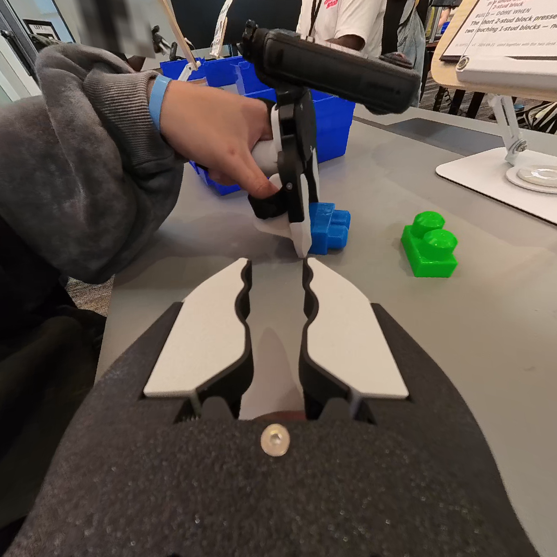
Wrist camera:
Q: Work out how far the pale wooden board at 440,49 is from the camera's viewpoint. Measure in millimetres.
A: 310 mm
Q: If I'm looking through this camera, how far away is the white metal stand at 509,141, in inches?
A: 13.6 in
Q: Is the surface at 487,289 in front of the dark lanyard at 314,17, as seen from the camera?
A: Yes
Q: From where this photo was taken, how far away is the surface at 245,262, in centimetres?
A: 12.0 cm
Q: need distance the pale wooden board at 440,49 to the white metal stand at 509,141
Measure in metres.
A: 0.166 m
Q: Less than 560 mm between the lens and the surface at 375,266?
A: Yes
